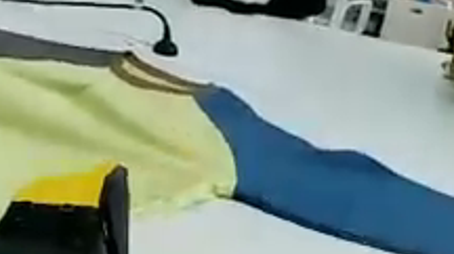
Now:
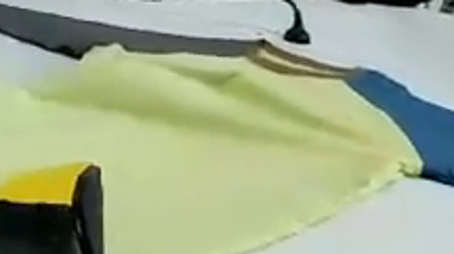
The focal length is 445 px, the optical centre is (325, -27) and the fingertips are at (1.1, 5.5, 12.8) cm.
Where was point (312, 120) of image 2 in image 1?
[146, 136]
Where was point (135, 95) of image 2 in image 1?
out of view
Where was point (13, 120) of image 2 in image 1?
out of view
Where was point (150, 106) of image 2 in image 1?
[8, 113]
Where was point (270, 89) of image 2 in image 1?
[113, 102]
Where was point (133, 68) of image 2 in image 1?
out of view
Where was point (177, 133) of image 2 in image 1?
[28, 141]
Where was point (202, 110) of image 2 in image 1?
[52, 120]
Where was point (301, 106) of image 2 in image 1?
[139, 121]
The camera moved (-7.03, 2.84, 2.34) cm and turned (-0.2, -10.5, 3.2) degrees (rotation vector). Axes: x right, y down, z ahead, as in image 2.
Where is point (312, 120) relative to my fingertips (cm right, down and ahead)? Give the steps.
Same point in image 1: (146, 136)
Lens distortion: too large to triangulate
Estimated depth ≈ 34.2 cm
Right of the camera ≈ -1.0 cm
Down from the camera ≈ 11.8 cm
Offset = (right, down, depth) − fingertips = (-1.0, 11.8, 34.2) − (1.1, 5.5, 12.8) = (-2.1, 6.3, 21.4) cm
Between the fingers? no
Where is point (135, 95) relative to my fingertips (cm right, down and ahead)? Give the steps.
Same point in image 1: out of view, so can't triangulate
Estimated depth ≈ 31.2 cm
Right of the camera ≈ -14.6 cm
Down from the camera ≈ 9.4 cm
Offset = (right, down, depth) − fingertips = (-14.6, 9.4, 31.2) − (1.1, 5.5, 12.8) = (-15.7, 3.9, 18.4) cm
Between the fingers? no
